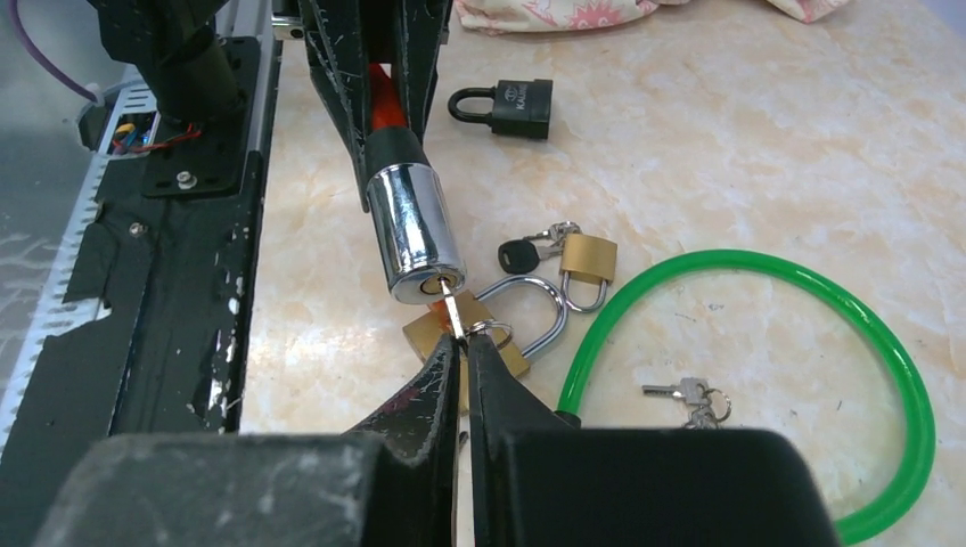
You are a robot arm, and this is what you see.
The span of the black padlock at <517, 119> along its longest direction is 8.5 cm.
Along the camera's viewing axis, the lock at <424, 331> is 30.5 cm out.
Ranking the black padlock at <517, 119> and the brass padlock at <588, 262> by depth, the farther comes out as the black padlock.
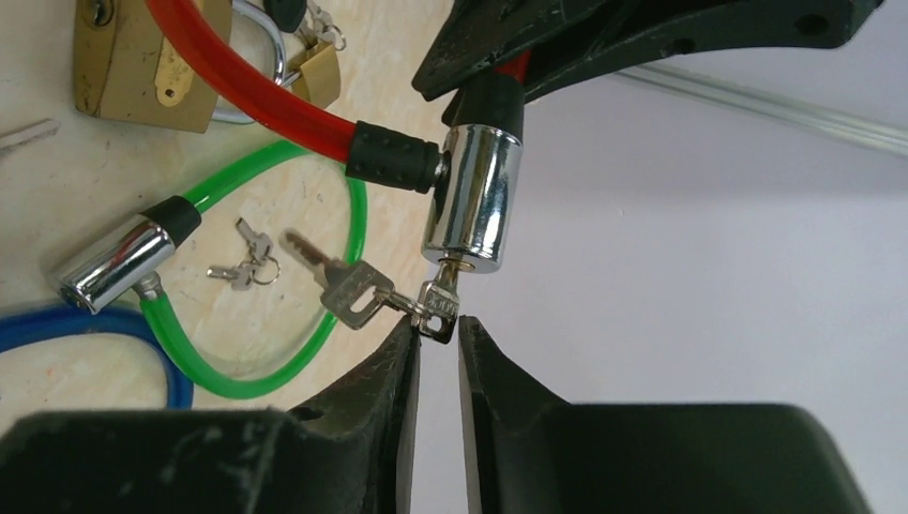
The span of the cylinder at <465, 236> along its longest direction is 4.1 cm.
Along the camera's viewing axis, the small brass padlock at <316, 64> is 26.7 cm out.
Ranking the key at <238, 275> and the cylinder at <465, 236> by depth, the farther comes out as the key.
